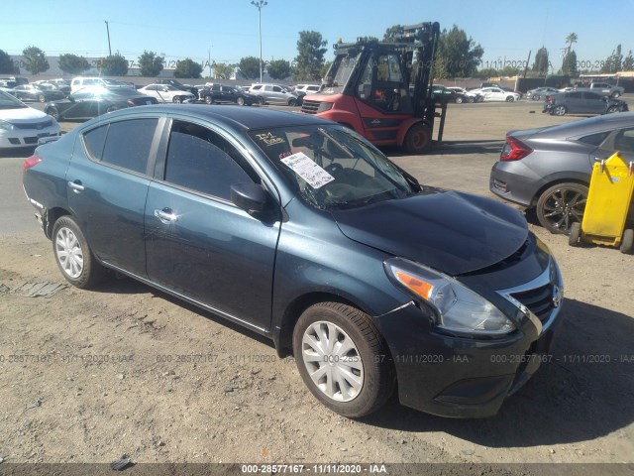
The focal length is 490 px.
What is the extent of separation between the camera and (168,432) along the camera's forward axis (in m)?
2.72

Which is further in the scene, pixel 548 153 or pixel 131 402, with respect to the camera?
pixel 548 153

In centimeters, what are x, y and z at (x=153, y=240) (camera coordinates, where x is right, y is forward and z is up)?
(-120, 360, -2)

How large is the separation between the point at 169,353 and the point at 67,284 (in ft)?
5.81

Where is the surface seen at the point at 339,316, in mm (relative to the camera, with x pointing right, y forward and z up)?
(121, 2678, -428)

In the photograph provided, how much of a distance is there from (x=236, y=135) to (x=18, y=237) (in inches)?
164

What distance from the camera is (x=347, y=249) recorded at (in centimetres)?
271

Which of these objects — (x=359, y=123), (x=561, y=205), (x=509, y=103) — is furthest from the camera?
(x=509, y=103)

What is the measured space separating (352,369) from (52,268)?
368 centimetres

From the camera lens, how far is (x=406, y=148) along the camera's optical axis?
13.4 m

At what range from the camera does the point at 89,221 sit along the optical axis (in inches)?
162

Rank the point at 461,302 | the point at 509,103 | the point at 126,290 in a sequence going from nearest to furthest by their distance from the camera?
the point at 461,302, the point at 126,290, the point at 509,103

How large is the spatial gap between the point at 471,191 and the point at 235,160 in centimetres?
610

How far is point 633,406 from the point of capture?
3.00m

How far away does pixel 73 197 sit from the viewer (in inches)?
166

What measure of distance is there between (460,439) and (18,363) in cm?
289

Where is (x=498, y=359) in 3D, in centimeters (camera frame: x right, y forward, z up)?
(91, 247, -61)

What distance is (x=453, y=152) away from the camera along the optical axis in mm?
14125

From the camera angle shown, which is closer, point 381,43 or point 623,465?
point 623,465

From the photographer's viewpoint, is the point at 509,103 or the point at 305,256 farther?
the point at 509,103

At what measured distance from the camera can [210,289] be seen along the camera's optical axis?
3342 mm

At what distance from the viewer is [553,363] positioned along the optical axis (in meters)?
3.40

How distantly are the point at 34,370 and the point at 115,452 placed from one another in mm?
1102
